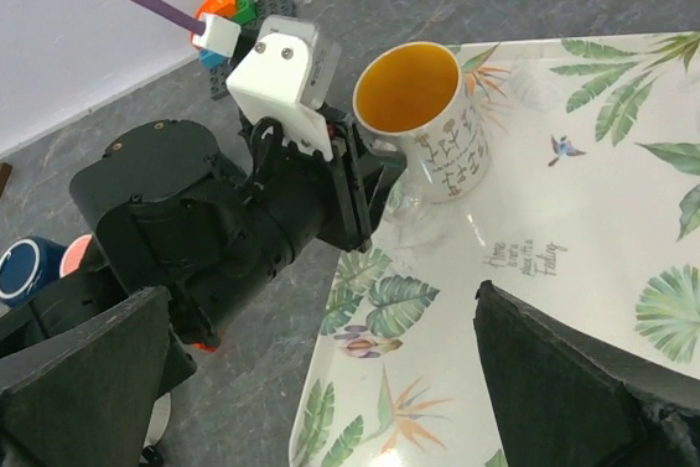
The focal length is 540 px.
(1) If I slice the image with a vertical cut through the gripper, which piece, left or right, would contain the mug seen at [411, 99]?
Solution: right
(2) If the camera pans right, does the leaf-print tray seen at [601, 222] leave the frame earlier or later than whatever is at the centre right now?
Solution: later
(3) If you swept your gaze across the photo from one side edge to the other, which edge, right or left, should you start from to reach the leaf-print tray seen at [601, 222] as early as possible?
Solution: right
